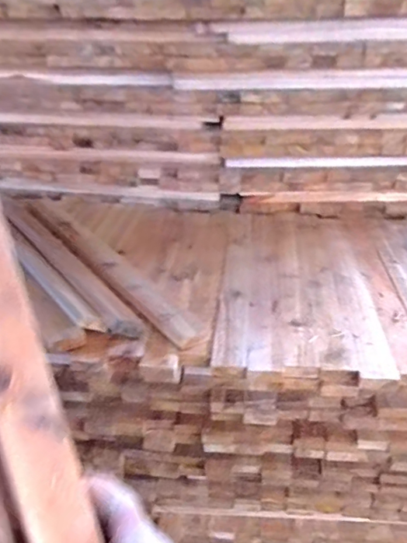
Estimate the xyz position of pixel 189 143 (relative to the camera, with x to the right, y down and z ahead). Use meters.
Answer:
(-0.028, -0.248, 1.006)

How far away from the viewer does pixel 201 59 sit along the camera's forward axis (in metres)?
0.88

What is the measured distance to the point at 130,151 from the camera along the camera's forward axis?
100.9 centimetres

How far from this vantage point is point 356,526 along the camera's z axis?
684 mm

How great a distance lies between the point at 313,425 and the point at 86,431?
0.32 meters

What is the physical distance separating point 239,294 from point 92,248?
10.93 inches

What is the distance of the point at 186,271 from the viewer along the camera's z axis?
74.6 centimetres

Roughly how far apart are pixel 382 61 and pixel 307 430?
2.015 feet

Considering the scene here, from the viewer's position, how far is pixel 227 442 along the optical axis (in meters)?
0.61

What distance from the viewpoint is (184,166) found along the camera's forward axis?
3.351ft

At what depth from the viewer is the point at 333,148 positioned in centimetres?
91.8

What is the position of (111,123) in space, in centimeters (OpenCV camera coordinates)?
(-17.9, -27.6, 97.3)

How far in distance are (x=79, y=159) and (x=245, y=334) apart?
0.63 meters

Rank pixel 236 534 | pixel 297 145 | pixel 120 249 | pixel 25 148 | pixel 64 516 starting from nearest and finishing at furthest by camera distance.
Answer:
1. pixel 64 516
2. pixel 236 534
3. pixel 120 249
4. pixel 297 145
5. pixel 25 148

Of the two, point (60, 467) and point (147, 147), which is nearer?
point (60, 467)

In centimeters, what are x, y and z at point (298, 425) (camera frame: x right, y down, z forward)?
(13.2, 21.3, 60.5)

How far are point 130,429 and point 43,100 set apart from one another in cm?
66.0

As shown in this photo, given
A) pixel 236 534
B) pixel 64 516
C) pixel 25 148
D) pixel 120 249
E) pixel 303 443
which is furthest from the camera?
pixel 25 148

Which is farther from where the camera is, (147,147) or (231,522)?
(147,147)

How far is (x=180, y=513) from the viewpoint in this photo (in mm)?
706

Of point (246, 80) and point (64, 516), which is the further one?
point (246, 80)

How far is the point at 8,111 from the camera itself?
0.96 metres

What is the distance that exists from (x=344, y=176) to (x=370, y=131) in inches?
3.43
